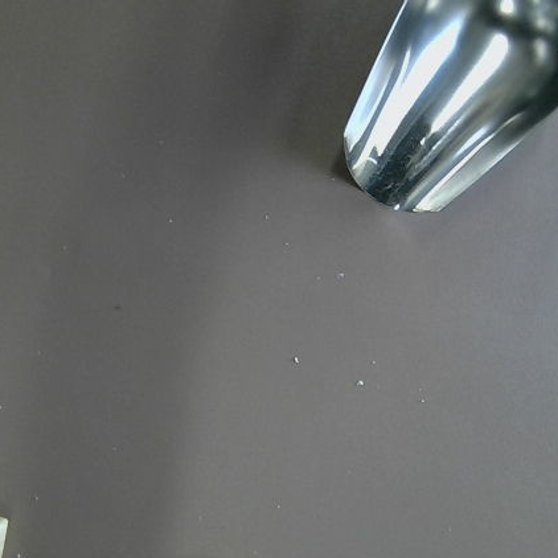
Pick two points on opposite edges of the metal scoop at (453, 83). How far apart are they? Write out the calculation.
Physical size ≈ 9.1 cm
Edges: (381, 49), (539, 124)
Size in the image = √((539 − 381)² + (124 − 49)²) = 175 px
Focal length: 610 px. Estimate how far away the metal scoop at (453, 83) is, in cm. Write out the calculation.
Depth = focal length × physical size / size in the image = 610 × 9.1 / 175 = 31.7 cm
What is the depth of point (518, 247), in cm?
35.3
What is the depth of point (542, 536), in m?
0.37
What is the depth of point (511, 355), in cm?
35.7
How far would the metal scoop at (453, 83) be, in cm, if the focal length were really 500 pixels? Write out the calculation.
Depth = focal length × physical size / size in the image = 500 × 9.1 / 175 = 26.0 cm
